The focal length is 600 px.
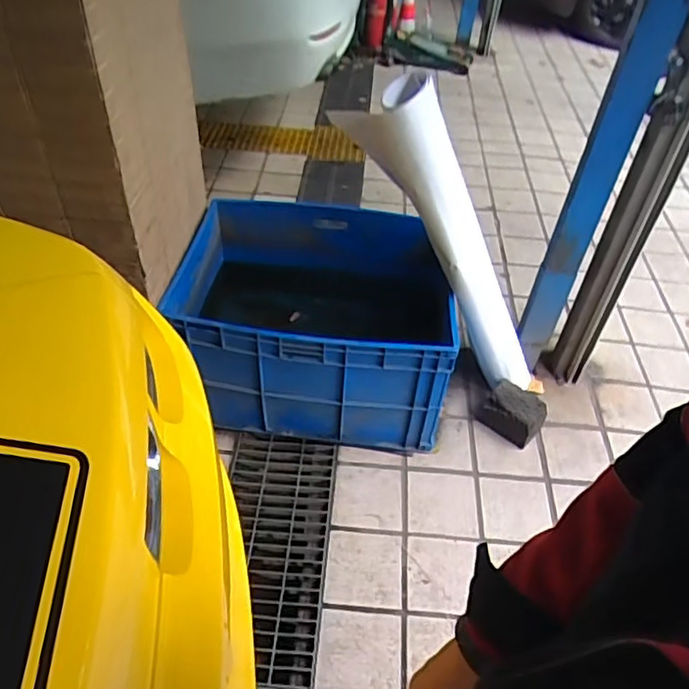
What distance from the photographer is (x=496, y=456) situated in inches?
73.97

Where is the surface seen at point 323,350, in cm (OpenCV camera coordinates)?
(-5.5, 1.6, 157.8)

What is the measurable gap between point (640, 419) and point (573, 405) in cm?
23.0

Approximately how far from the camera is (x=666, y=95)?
1.411 m

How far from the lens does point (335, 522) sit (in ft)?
5.632

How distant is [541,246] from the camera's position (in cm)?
267.6

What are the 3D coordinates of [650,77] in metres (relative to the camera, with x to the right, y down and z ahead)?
(0.723, -0.630, 1.420)

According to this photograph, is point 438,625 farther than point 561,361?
No

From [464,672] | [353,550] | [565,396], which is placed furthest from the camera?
[565,396]

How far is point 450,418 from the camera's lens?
6.469 ft

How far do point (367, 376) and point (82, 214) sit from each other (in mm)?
826

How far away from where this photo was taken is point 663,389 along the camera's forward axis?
2159 millimetres

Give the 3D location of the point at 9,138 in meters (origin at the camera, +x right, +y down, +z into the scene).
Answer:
(-0.751, -0.461, 1.349)

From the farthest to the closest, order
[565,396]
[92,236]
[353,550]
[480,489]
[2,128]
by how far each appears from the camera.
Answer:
[565,396] → [480,489] → [353,550] → [92,236] → [2,128]

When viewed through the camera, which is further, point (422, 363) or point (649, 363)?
point (649, 363)

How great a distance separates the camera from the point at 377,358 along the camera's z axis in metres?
1.576

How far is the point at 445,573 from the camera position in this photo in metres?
1.599

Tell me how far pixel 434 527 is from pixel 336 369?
53.6 centimetres

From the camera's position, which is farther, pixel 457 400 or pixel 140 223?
pixel 457 400

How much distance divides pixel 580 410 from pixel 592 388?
10.3 centimetres

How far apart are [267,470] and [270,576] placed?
349 mm

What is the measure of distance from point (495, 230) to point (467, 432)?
3.722ft

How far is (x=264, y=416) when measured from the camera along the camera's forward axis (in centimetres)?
186.8
